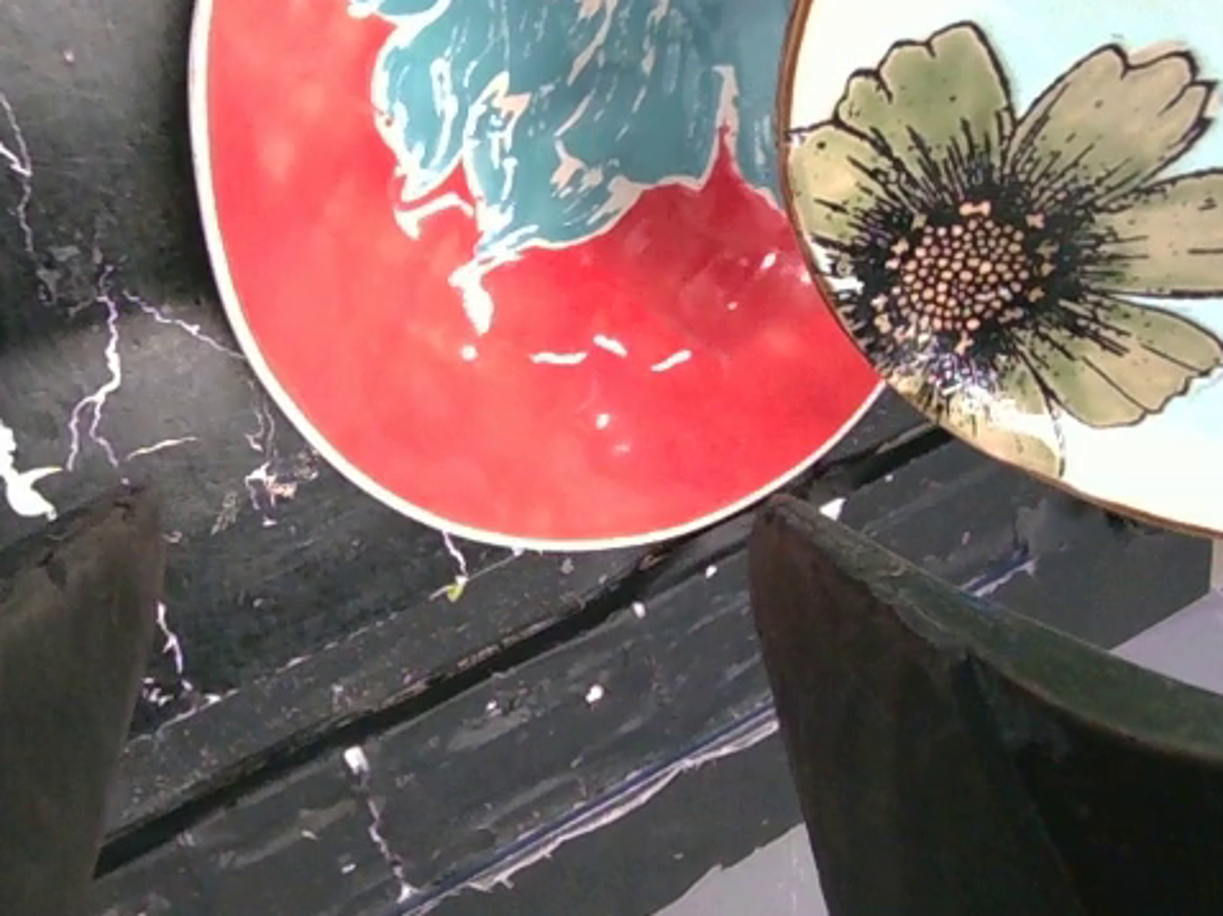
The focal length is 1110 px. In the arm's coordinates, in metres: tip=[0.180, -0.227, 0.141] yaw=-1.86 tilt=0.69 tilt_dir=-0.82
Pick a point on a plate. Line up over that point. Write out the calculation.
Plate: at (1178, 78)
Where the gripper would land: (272, 335)
Gap right in the picture ≈ 0.121 m
Gap up in the picture ≈ 0.057 m
Picture right, in the arm's axes = (cos(yaw), sin(yaw)) = (cos(-1.86), sin(-1.86)) = (-0.285, -0.958)
Picture up, in the arm's axes = (-sin(yaw), cos(yaw)) = (0.958, -0.285)
Move = gap right × picture right + gap up × picture up = 0.121 × (-0.285, -0.958) + 0.057 × (0.958, -0.285) = (0.020, -0.132) m
Target = tip + move = (0.180, -0.227) + (0.020, -0.132) = (0.200, -0.359) m
Distance to move = √(0.020² + (-0.132)²) = 0.134 m
Already lined up (within 0.02 m)? 0.134 ≥ 0.02, so no
